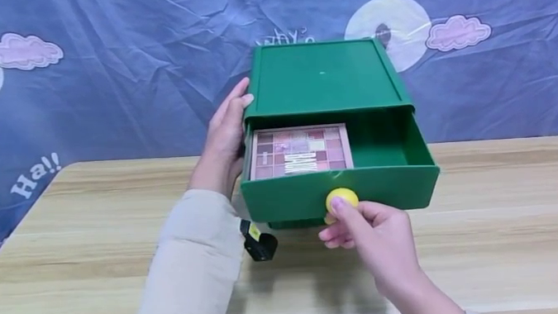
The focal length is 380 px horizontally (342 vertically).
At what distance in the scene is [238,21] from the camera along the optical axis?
0.558 m

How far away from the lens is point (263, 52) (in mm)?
550

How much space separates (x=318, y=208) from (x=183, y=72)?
1.169 feet

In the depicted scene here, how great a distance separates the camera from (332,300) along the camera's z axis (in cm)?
45.7

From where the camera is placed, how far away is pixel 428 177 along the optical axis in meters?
0.348

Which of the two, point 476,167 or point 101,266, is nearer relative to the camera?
point 101,266

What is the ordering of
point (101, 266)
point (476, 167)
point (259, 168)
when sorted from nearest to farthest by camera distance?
point (259, 168), point (101, 266), point (476, 167)

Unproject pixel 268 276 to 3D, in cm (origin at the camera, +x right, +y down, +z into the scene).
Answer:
(-1.4, 17.3, 49.7)

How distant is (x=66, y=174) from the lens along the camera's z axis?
72.3 centimetres

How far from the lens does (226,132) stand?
0.433 m

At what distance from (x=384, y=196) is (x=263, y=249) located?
142 mm

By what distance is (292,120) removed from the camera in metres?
0.438

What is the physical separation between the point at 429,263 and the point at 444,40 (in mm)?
363

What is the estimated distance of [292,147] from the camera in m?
0.425

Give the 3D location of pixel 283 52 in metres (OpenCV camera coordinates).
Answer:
(0.007, -0.164, 0.550)

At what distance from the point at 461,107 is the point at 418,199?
0.347m

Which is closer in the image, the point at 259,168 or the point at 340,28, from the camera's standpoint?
the point at 259,168

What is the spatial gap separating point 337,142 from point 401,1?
0.265 metres

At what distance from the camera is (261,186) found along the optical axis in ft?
1.164

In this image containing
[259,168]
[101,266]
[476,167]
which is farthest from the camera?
[476,167]

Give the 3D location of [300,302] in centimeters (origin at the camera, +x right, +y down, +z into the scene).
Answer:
(2.7, 19.9, 46.3)

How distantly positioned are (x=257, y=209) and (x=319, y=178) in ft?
0.237

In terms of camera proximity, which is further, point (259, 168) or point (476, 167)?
point (476, 167)
